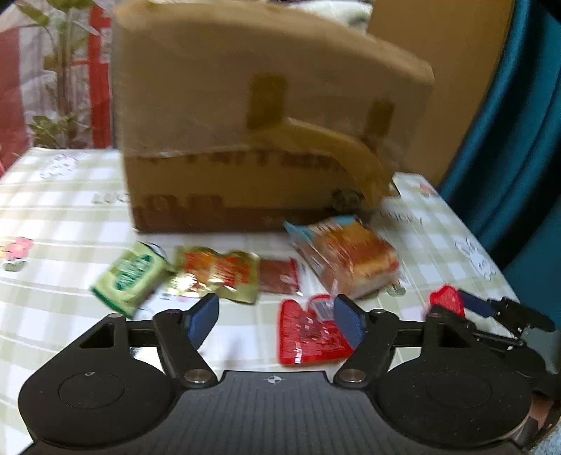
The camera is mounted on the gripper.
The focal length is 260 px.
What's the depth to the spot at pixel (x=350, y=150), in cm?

23.0 cm.

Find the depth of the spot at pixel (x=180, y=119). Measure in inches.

6.9 in.

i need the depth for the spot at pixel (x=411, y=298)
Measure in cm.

26.3 cm.

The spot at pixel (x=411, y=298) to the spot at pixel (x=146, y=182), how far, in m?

0.298 m.

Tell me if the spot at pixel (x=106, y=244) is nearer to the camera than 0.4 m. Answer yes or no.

Yes.

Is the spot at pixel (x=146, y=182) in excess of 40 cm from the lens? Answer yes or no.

No.

